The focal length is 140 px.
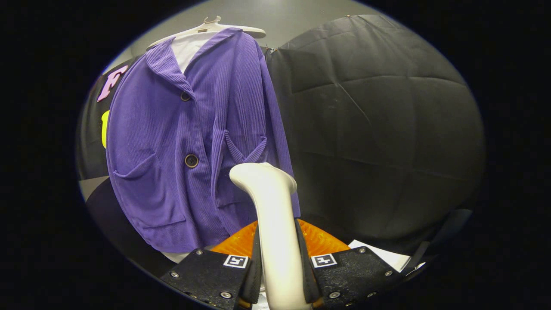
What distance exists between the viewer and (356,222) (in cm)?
53.9

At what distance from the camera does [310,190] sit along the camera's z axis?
0.745 metres

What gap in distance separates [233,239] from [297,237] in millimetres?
54

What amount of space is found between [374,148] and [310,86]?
452mm

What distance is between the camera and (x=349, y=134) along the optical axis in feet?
1.644

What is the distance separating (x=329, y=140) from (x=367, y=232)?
0.545m

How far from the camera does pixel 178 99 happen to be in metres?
0.166

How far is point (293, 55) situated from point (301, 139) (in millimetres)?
650

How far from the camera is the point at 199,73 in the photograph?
173 mm

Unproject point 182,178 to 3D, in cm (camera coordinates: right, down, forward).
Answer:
(-15.2, 3.2, 18.1)

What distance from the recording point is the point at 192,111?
7.11 inches

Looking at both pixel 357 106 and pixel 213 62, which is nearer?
pixel 213 62

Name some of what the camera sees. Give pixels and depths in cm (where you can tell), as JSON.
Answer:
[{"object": "purple corduroy jacket", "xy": [189, 142], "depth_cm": 18.5}, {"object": "garment steamer", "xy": [269, 202], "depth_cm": 13.1}, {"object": "black cloth wall", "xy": [379, 129], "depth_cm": 39.7}, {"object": "white hanger", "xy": [211, 26]}]

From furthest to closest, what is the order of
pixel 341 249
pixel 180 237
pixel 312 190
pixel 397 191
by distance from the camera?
1. pixel 312 190
2. pixel 397 191
3. pixel 180 237
4. pixel 341 249

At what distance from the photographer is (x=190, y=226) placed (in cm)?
18.3

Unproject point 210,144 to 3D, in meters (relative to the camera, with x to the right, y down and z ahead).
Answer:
(-0.110, -0.029, 0.204)

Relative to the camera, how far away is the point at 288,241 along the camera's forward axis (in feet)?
0.314

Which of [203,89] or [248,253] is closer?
[248,253]
